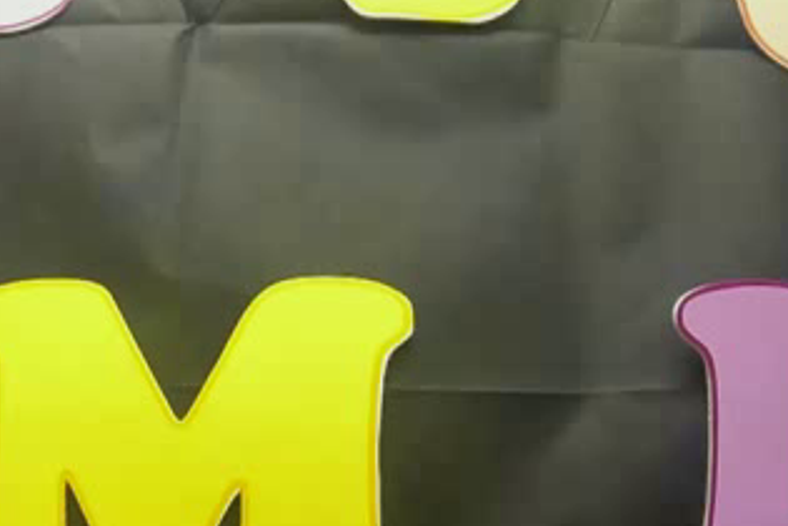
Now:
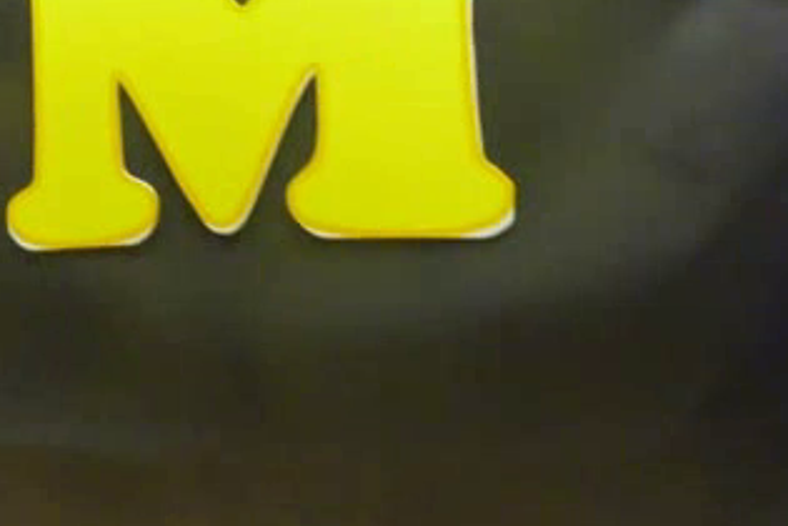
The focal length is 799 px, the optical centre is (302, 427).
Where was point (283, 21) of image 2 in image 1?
[215, 437]
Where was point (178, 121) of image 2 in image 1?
[117, 523]
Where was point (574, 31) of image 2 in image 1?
[469, 443]
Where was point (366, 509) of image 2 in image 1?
out of view
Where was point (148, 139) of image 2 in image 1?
out of view
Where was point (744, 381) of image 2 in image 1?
out of view
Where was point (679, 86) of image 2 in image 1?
[560, 487]
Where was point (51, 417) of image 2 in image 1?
out of view
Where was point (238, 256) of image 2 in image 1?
out of view
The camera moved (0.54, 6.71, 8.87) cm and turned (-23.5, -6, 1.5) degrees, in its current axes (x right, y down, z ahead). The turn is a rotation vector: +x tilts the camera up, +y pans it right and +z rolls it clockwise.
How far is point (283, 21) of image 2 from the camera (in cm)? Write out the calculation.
Same point in image 1: (215, 437)
Lens distortion: too large to triangulate
Estimated depth: about 45.9 cm
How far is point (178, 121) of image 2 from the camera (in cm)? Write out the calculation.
Same point in image 1: (117, 523)
Lens distortion: too large to triangulate
Estimated depth: about 49.6 cm
